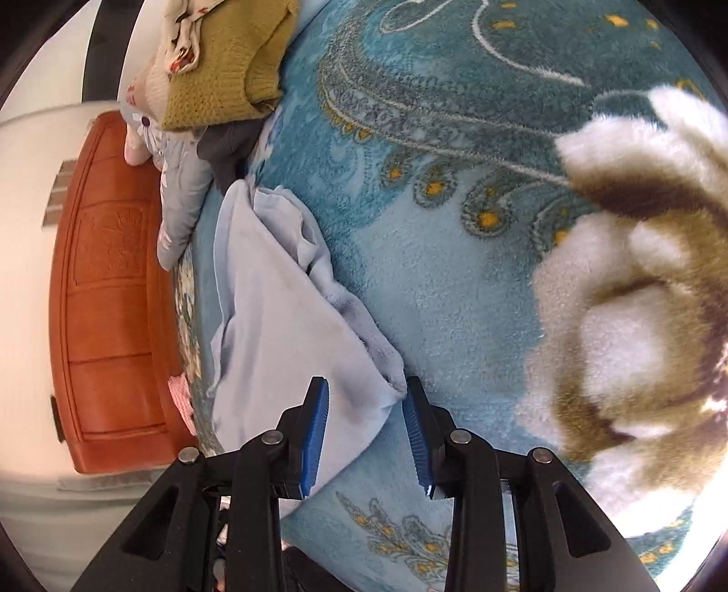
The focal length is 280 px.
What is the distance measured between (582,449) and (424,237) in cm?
9.9

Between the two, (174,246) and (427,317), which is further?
(174,246)

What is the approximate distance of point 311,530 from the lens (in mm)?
228

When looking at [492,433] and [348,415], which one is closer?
[492,433]

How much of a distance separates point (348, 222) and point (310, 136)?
0.088 metres

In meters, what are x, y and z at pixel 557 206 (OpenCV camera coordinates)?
(0.060, -0.033, 0.067)

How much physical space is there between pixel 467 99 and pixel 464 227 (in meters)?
0.057

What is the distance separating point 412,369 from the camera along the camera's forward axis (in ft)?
0.385

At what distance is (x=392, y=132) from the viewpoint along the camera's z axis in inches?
4.52

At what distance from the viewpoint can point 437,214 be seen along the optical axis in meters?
0.102

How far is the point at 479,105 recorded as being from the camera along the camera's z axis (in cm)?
8.0

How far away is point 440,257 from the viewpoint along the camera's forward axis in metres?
0.103

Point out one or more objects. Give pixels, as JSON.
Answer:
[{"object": "yellow sweater", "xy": [223, 58]}]

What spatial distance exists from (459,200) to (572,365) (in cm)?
7.0

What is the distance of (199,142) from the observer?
0.240 meters

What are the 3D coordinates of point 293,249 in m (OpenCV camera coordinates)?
(-0.041, -0.038, 0.161)

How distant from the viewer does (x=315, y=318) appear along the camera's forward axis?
150 mm
